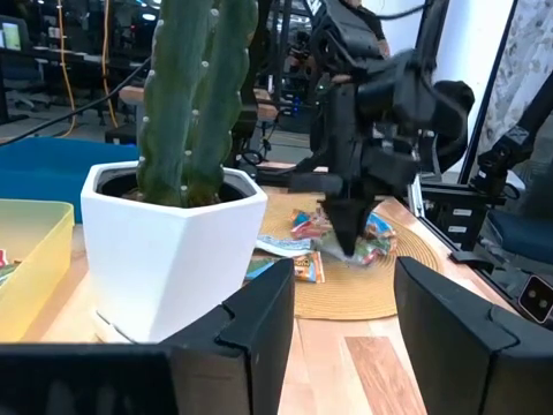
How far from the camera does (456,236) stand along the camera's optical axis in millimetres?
828

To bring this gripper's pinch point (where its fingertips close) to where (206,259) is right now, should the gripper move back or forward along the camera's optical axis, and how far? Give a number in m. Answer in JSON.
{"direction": "forward", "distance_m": 0.184}

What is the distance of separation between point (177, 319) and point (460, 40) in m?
3.59

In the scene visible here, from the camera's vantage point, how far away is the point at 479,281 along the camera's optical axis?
498 millimetres

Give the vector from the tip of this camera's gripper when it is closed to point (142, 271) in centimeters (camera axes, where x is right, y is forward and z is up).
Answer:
(-11.9, 17.7, -2.7)

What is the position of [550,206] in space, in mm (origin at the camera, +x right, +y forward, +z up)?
(1557, 1965, 4)

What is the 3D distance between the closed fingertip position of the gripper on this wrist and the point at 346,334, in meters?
0.30

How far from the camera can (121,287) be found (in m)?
0.30

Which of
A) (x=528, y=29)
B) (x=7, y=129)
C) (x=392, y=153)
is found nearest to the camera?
(x=392, y=153)

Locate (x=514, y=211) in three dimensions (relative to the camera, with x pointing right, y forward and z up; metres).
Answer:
(1.401, 2.059, -0.023)

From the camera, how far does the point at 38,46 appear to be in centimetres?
372.5

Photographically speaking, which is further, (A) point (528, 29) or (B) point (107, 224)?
(A) point (528, 29)

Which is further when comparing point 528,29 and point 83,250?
point 528,29

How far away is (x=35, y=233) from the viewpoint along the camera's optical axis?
45.0 cm

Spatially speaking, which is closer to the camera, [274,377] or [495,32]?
[274,377]

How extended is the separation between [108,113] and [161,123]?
12.791 ft

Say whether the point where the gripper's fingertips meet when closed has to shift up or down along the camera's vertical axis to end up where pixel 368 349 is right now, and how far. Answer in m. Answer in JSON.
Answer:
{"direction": "down", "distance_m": 0.121}

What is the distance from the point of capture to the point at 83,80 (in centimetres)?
378.8

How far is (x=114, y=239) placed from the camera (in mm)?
283

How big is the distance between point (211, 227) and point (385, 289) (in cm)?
27.4

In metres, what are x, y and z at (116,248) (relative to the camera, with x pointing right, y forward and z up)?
(-0.116, 0.286, -0.030)

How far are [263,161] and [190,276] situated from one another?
533 mm

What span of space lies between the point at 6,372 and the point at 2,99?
4678 mm

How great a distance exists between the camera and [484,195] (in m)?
0.81

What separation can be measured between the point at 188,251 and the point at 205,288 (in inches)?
1.87

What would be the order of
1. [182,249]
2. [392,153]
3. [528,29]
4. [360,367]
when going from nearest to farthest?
[182,249], [360,367], [392,153], [528,29]

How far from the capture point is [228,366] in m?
0.05
